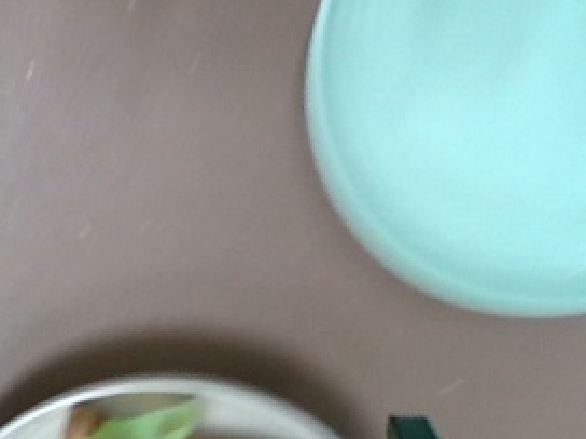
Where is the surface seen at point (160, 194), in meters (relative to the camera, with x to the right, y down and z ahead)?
(-0.053, -0.010, 0.329)

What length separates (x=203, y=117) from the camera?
317 mm

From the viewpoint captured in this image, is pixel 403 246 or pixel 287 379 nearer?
pixel 403 246

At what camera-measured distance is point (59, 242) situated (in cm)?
33.3

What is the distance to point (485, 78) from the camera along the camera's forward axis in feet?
1.046

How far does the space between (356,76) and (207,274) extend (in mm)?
104

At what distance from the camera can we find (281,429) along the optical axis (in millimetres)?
366

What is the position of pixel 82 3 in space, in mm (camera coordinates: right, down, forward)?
(-77, -79, 293)

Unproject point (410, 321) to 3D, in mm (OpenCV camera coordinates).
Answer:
(49, 43, 369)

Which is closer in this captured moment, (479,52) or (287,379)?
(479,52)

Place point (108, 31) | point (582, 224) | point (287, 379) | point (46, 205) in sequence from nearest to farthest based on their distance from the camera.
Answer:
1. point (108, 31)
2. point (46, 205)
3. point (582, 224)
4. point (287, 379)

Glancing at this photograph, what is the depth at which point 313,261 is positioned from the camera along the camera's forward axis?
13.81 inches

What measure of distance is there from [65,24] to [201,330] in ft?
0.464

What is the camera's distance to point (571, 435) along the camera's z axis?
407mm

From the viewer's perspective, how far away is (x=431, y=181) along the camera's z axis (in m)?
0.333

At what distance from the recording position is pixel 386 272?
14.06 inches

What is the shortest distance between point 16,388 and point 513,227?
22.1 centimetres

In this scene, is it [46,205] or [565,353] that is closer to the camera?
[46,205]

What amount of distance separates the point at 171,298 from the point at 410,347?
106 millimetres

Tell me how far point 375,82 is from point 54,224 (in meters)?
0.138

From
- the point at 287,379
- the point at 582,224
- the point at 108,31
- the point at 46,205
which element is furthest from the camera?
the point at 287,379

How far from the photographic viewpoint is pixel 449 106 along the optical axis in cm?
32.2

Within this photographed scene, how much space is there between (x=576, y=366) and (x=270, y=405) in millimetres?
138
